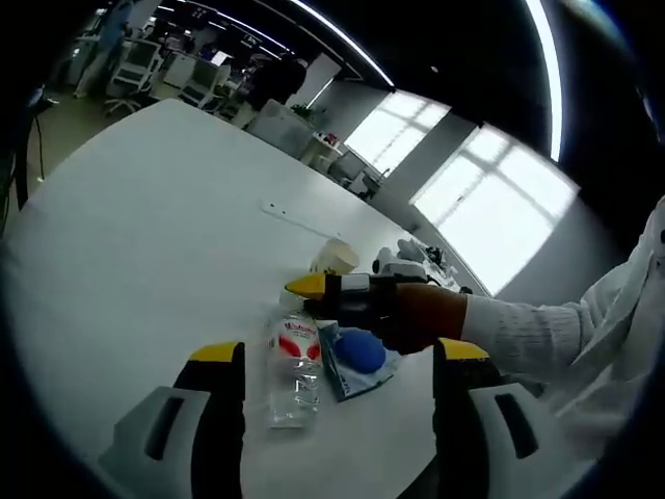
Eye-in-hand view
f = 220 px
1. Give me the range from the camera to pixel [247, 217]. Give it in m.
approximately 0.394 m
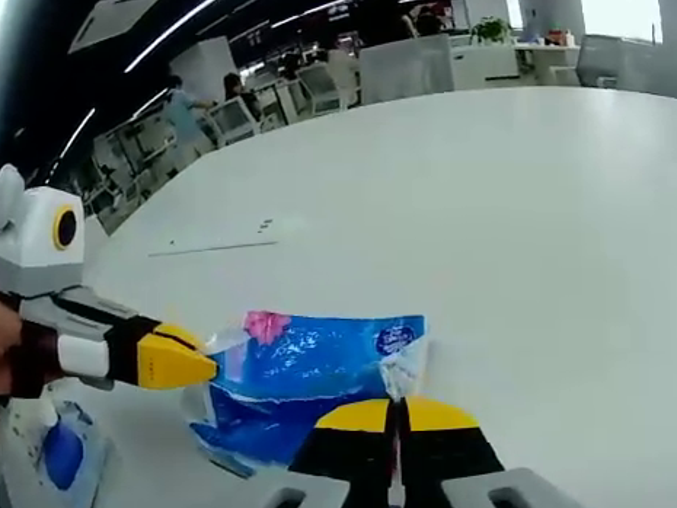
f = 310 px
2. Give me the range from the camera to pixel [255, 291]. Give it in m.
approximately 0.261 m
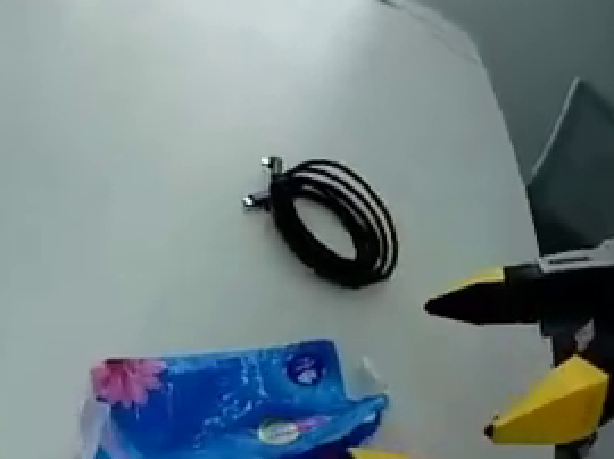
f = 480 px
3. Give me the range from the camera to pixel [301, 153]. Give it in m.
approximately 0.442 m
